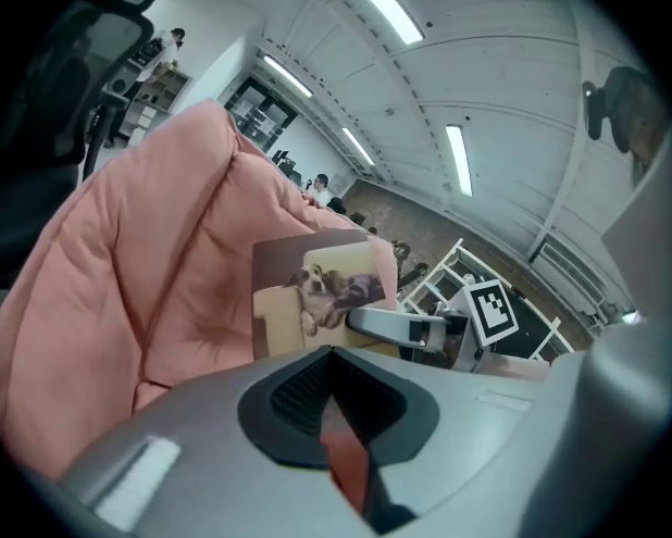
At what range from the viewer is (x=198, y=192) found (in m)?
0.20

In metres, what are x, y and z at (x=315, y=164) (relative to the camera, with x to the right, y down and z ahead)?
(-0.628, -3.343, 4.702)

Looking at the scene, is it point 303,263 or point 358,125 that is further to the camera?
point 358,125

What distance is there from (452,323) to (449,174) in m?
3.65

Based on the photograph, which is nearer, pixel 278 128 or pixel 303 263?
pixel 303 263

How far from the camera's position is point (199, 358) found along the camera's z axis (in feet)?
0.72

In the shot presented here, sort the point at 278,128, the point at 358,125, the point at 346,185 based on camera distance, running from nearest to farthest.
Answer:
the point at 358,125 → the point at 278,128 → the point at 346,185

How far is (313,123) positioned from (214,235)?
18.034ft

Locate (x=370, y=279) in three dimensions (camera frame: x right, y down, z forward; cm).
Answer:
(4.0, 1.3, 18.8)

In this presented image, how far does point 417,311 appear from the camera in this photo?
287.4cm

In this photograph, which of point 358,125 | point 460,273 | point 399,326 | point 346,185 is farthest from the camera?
point 346,185

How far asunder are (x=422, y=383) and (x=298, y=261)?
0.17 metres

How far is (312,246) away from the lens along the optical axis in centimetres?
20.2

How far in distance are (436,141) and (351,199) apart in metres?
3.51

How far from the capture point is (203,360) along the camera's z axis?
0.23m

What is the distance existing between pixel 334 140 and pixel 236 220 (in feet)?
18.16

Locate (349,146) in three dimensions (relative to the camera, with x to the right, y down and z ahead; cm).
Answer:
(40.5, -351.2, 404.0)

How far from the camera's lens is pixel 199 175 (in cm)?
19.2

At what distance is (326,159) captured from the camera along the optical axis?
185.89 inches

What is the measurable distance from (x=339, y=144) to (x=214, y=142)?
5.48 m

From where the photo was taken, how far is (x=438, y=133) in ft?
6.18

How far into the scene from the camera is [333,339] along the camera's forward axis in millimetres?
161

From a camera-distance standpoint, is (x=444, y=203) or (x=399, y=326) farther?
(x=444, y=203)
